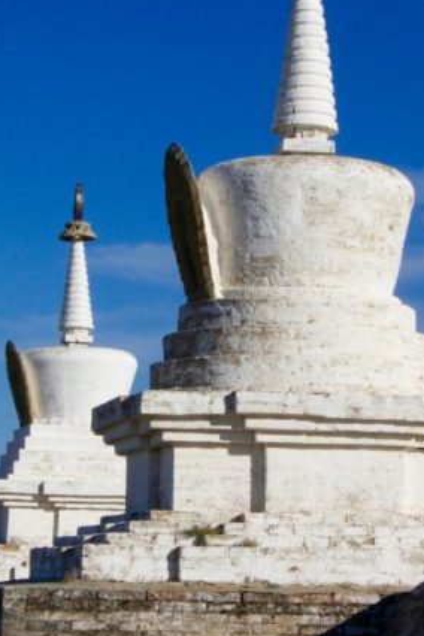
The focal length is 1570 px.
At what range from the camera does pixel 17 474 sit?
47.5 feet

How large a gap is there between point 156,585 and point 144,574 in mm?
491

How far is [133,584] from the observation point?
7.41m

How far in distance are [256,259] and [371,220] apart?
0.70m

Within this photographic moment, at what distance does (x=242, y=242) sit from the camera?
900cm

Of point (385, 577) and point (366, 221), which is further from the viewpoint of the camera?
point (366, 221)

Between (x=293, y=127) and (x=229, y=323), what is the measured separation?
1.35 metres

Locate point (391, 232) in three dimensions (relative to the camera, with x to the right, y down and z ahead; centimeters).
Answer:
(104, -50, 916)

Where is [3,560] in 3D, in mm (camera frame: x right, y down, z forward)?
(-1660, 1936, 12414)

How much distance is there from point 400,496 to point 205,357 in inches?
52.0

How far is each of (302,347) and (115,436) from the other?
131 centimetres

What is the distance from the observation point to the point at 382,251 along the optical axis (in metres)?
9.12

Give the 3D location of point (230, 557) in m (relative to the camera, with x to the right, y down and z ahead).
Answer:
(0.09, 1.17, 7.68)

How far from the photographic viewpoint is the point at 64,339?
15846mm

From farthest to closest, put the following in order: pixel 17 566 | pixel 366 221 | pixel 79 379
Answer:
pixel 79 379, pixel 17 566, pixel 366 221

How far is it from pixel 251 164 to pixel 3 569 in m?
4.79

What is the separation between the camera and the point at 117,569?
778 centimetres

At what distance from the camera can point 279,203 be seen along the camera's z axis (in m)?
8.93

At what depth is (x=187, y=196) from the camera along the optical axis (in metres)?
9.18

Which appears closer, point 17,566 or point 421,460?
point 421,460

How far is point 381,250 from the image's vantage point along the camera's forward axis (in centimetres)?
910

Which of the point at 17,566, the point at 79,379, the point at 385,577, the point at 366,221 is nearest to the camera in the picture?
the point at 385,577

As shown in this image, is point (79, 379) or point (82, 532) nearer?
point (82, 532)
